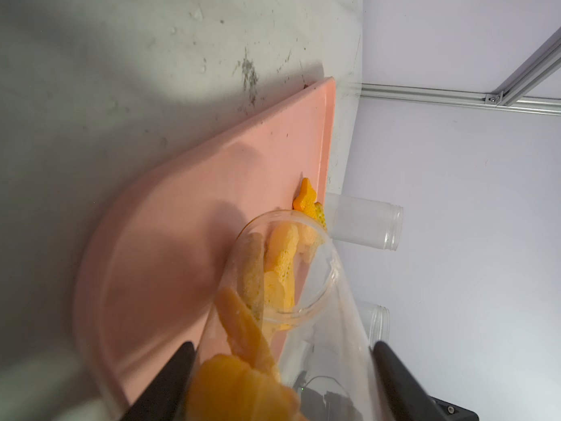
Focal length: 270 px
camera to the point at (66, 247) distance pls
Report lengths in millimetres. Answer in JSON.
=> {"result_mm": 68}
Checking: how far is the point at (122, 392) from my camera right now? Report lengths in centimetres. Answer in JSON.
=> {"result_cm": 8.3}
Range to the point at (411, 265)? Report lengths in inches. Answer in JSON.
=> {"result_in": 31.9}
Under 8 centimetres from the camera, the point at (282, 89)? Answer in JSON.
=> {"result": false}
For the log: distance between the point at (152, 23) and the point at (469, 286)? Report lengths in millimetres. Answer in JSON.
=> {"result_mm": 932}
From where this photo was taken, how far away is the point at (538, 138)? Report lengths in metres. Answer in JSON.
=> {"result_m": 0.725}
